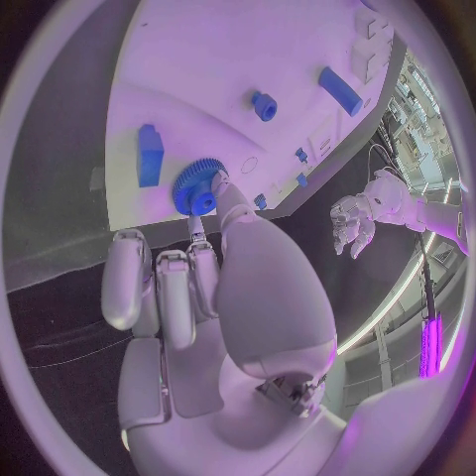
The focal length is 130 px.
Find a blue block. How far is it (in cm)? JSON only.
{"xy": [151, 156], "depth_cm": 5.5}
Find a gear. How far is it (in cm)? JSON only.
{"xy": [197, 187], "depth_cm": 11.5}
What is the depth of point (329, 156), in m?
0.280
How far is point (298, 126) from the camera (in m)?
0.129
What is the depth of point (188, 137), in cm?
8.5
